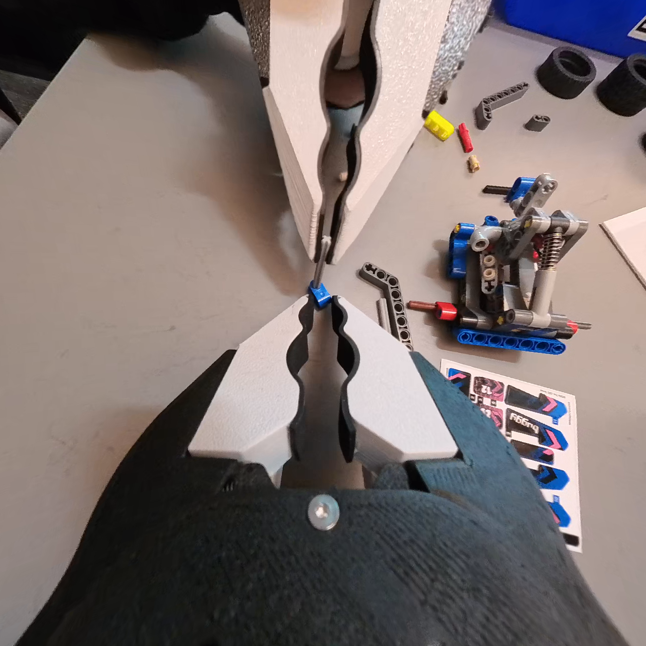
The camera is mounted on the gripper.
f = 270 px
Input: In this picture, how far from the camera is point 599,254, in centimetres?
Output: 19.5 centimetres
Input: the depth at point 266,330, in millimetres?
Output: 104 millimetres
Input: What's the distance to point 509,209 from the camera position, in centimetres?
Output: 19.5 centimetres
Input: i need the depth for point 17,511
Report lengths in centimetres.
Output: 11.2 centimetres
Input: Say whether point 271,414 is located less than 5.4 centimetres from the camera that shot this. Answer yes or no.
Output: no
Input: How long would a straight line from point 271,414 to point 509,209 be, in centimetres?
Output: 22.0 centimetres
